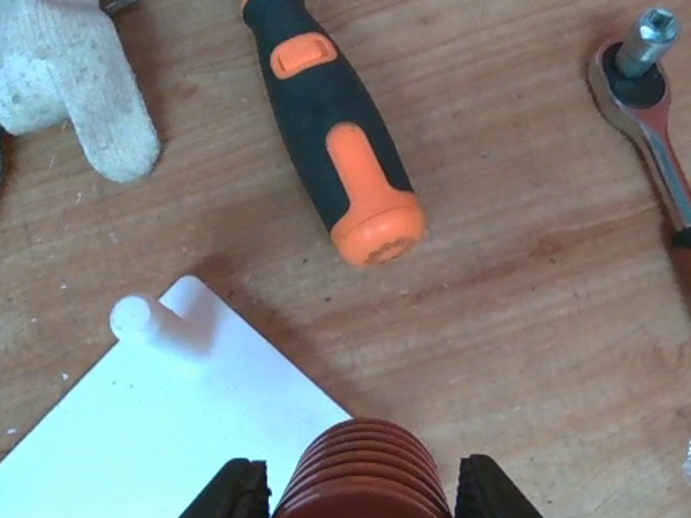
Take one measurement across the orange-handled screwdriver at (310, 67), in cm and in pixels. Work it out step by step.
True size ≈ 3.0 cm
Endpoints: (267, 88), (341, 52)
Size in pixels = √((341 - 267)² + (88 - 52)²) = 82 px
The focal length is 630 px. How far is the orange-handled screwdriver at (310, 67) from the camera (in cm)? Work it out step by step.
Distance from the camera = focal length × true size / size in pixels = 630 × 3.0 / 82 = 23.0 cm
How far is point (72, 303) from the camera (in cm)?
23.6
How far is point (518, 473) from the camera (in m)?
0.22
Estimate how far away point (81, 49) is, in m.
0.22
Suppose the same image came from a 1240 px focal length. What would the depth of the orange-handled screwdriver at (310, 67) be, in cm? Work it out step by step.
Distance from the camera = focal length × true size / size in pixels = 1240 × 3.0 / 82 = 45.4 cm
